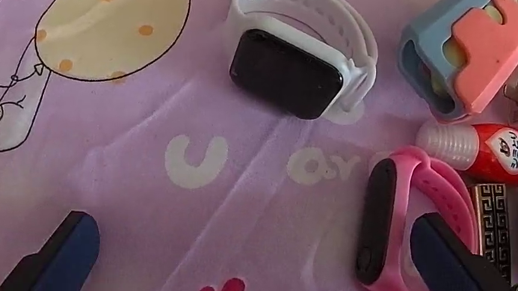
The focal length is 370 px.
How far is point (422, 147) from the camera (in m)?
0.136
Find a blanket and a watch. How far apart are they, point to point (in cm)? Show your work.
Blanket: pixel (146, 154), depth ≈ 12.3 cm
Watch: pixel (302, 52), depth ≈ 11.3 cm
Difference across the image ≈ 6.2 cm
Depth difference = 12.3 − 11.3 = 1.0 cm
Total distance = √(difference across the image² + depth difference²) = √(6.2² + 1.0²) = 6.3 cm
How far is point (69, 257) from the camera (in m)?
0.086
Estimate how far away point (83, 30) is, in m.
0.137
